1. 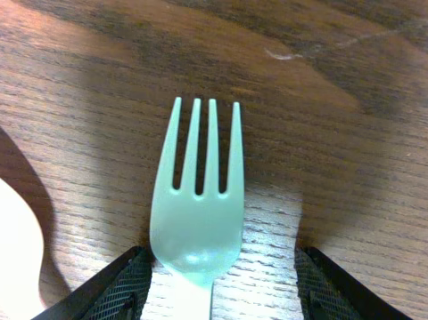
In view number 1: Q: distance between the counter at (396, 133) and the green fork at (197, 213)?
60mm
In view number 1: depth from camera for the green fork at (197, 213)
78mm
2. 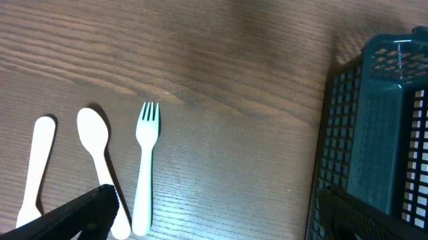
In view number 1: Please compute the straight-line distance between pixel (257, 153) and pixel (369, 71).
36mm
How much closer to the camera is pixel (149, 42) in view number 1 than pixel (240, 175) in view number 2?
196mm
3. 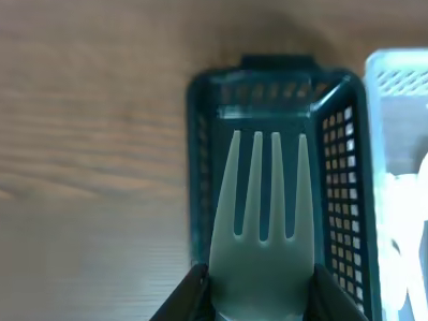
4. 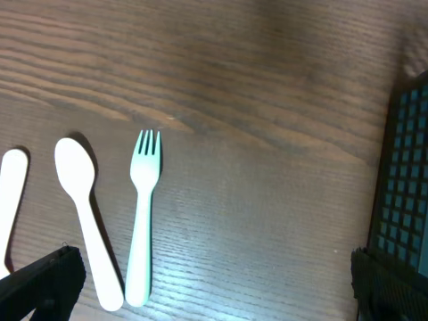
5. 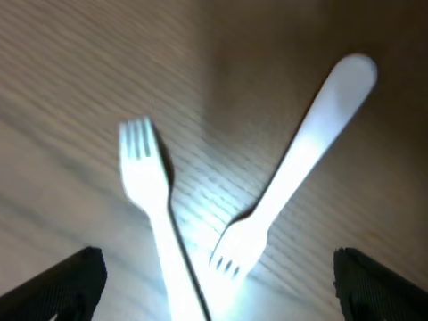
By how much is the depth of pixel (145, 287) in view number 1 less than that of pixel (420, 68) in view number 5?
51mm
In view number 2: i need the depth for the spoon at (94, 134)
255mm
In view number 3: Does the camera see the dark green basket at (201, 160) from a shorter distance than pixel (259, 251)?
no
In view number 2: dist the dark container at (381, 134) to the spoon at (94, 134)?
355mm
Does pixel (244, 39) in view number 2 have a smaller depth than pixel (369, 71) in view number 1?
no
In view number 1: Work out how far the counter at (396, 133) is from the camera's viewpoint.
80mm
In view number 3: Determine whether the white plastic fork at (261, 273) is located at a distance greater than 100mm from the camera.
no
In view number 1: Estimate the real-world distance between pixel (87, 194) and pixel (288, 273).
71mm
